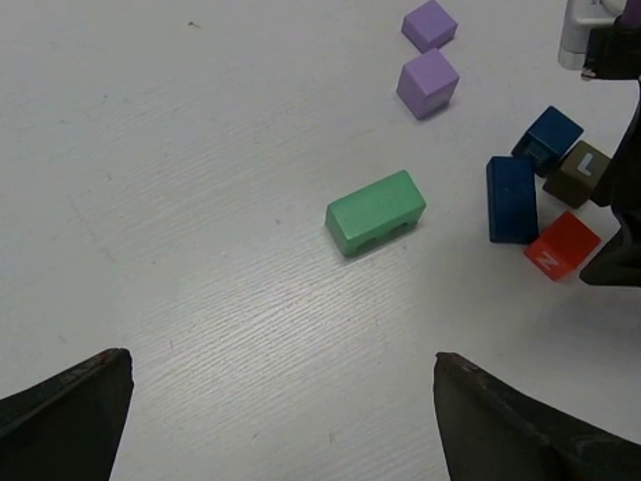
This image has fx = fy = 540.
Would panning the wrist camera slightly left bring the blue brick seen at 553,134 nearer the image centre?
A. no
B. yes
A
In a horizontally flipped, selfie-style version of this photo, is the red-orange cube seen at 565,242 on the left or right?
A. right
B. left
B
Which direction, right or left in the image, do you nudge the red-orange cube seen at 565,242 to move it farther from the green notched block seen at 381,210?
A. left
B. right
B
